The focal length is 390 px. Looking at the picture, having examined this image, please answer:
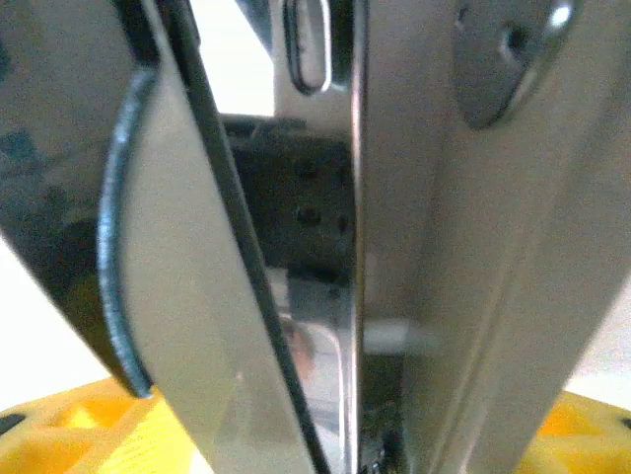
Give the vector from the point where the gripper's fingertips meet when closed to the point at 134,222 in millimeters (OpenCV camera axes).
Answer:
(-21, -35, -52)

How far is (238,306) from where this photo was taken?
4.9 cm

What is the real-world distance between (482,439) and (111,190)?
0.060 metres

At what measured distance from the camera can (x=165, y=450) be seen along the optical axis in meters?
0.068

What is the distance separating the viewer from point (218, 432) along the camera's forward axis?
0.063 metres

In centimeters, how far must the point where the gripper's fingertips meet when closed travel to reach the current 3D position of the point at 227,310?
5.2

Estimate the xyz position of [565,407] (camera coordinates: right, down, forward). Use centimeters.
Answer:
(4.4, 3.0, 6.7)

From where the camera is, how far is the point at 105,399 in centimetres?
7.1

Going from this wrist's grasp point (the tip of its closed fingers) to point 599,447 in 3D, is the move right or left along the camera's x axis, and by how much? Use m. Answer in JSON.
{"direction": "right", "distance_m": 0.041}

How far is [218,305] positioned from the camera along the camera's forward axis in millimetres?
49

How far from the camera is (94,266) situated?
0.044 metres

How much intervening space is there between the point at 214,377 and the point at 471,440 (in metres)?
0.039

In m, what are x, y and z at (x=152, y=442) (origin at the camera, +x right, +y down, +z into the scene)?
(-0.027, 0.034, 0.064)

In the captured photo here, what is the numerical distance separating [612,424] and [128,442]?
0.076 metres

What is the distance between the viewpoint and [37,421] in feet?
0.204

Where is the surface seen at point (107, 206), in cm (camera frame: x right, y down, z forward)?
(-2.2, -0.3, 4.1)

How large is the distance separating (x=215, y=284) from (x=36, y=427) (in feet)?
0.138

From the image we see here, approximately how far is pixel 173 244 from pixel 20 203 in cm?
1.6

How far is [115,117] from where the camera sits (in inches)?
1.46

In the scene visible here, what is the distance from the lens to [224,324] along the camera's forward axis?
5.1cm

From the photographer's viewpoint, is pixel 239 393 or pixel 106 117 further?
pixel 239 393
